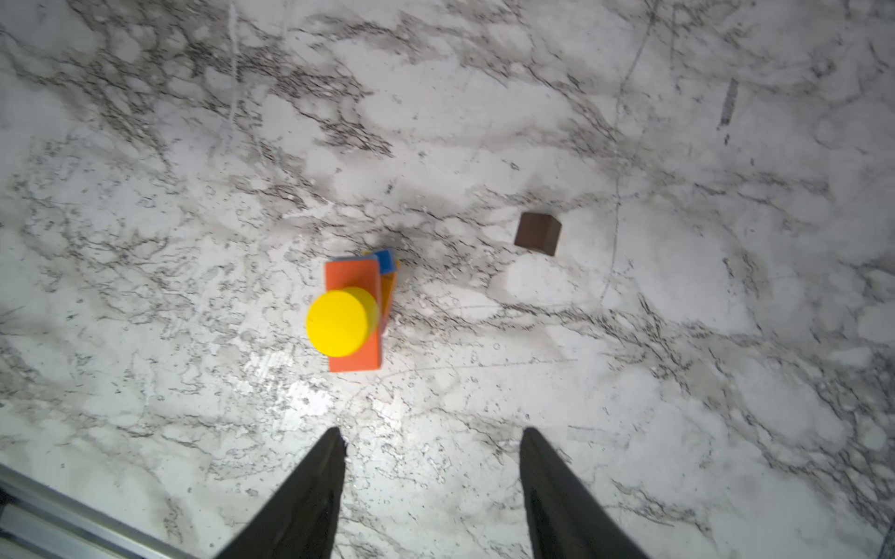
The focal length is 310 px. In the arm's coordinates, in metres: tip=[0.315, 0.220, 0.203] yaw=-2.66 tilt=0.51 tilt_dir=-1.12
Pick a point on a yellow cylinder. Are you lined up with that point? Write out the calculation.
Yellow cylinder: pixel (340, 322)
Going straight down, the gripper lands at: (427, 339)
Error right in the image ~ -0.042 m
Error up in the image ~ 0.030 m
Image right, in the arm's axes = (cos(yaw), sin(yaw)) = (cos(-2.66), sin(-2.66)) = (-0.886, -0.463)
Image up, in the arm's axes = (-sin(yaw), cos(yaw)) = (0.463, -0.886)
Move = error right * image right + error up * image up = -0.042 * (-0.886, -0.463) + 0.030 * (0.463, -0.886) = (0.051, -0.007) m
Target = tip + move = (0.315, 0.220) + (0.051, -0.007) = (0.366, 0.213) m
Length of the move = sqrt(0.051**2 + (-0.007)**2) = 0.051 m
Lined up (within 0.02 m)? 0.051 >= 0.02, so no
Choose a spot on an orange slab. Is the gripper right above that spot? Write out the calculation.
Orange slab: pixel (349, 278)
Going straight down, the gripper lands at: (427, 339)
Error right in the image ~ -0.045 m
Error up in the image ~ 0.050 m
Image right, in the arm's axes = (cos(yaw), sin(yaw)) = (cos(-2.66), sin(-2.66)) = (-0.886, -0.463)
Image up, in the arm's axes = (-sin(yaw), cos(yaw)) = (0.463, -0.886)
Move = error right * image right + error up * image up = -0.045 * (-0.886, -0.463) + 0.050 * (0.463, -0.886) = (0.063, -0.023) m
Target = tip + move = (0.315, 0.220) + (0.063, -0.023) = (0.378, 0.197) m
Length of the move = sqrt(0.063**2 + (-0.023)**2) = 0.067 m
Lined up (within 0.02 m)? 0.067 >= 0.02, so no
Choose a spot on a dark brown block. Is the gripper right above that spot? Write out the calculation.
Dark brown block: pixel (536, 234)
Going straight down, the gripper lands at: (427, 339)
Error right in the image ~ 0.094 m
Error up in the image ~ 0.087 m
Image right, in the arm's axes = (cos(yaw), sin(yaw)) = (cos(-2.66), sin(-2.66)) = (-0.886, -0.463)
Image up, in the arm's axes = (-sin(yaw), cos(yaw)) = (0.463, -0.886)
Move = error right * image right + error up * image up = 0.094 * (-0.886, -0.463) + 0.087 * (0.463, -0.886) = (-0.043, -0.121) m
Target = tip + move = (0.315, 0.220) + (-0.043, -0.121) = (0.272, 0.099) m
Length of the move = sqrt((-0.043)**2 + (-0.121)**2) = 0.128 m
Lined up (within 0.02 m)? 0.128 >= 0.02, so no
